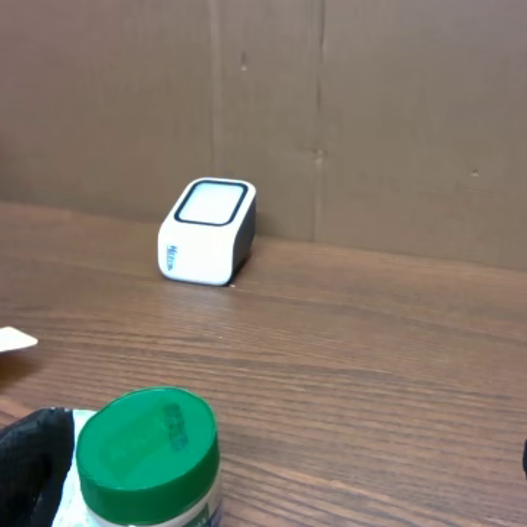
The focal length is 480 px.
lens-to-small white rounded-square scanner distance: 20.6 in
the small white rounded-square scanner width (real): 4.2 in
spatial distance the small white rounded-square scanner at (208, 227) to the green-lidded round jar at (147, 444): 12.9 in
